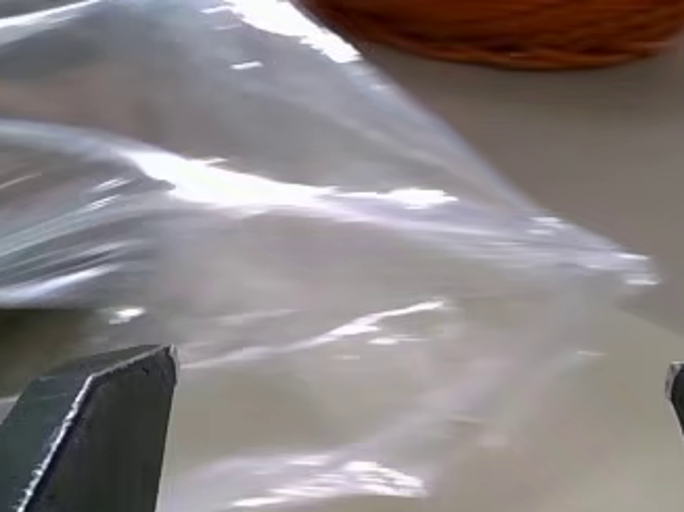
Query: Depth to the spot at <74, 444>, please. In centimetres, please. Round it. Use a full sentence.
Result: The spot at <74, 444> lies at roughly 7 centimetres from the camera.
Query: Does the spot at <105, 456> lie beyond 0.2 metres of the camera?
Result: No.
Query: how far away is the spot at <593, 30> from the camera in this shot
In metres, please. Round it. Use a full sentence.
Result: In camera coordinates, the spot at <593, 30> has a depth of 0.28 metres.
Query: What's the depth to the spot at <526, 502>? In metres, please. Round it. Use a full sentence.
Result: The range from the camera to the spot at <526, 502> is 0.16 metres.
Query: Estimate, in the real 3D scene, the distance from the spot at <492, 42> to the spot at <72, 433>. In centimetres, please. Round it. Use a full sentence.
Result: The distance separating the spot at <492, 42> and the spot at <72, 433> is roughly 25 centimetres.
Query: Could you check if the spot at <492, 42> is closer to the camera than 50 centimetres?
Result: Yes.
